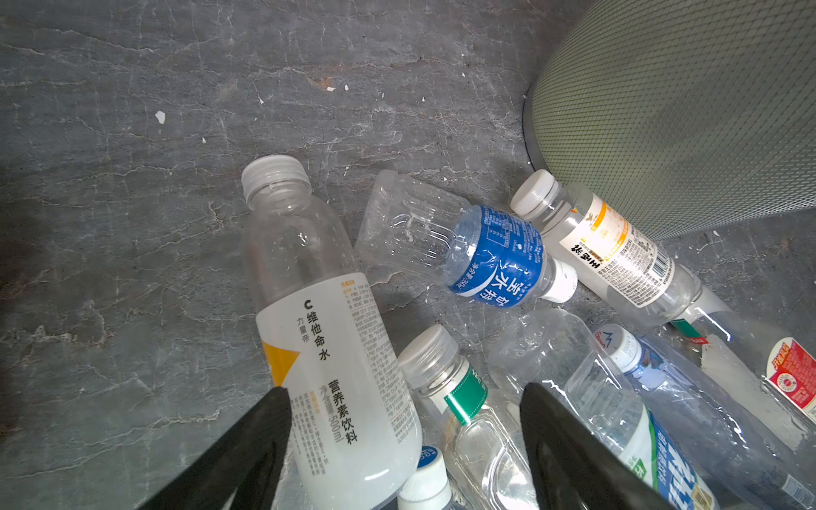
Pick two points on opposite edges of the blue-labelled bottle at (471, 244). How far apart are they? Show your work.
Physical size ≈ 6.0 cm
Opposite edges: (454, 292), (486, 206)
Size in pixels = √((486 - 454)² + (292 - 206)²) = 92 px
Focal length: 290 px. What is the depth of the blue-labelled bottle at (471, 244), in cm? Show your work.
Depth = focal length · physical size / size in pixels = 290 · 6.0 / 92 = 18.9 cm
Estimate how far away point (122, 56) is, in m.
0.218
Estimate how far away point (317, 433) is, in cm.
13.3
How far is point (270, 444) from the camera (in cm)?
8.3
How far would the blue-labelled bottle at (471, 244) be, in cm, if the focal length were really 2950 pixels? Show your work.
Depth = focal length · physical size / size in pixels = 2950 · 6.0 / 92 = 192.4 cm
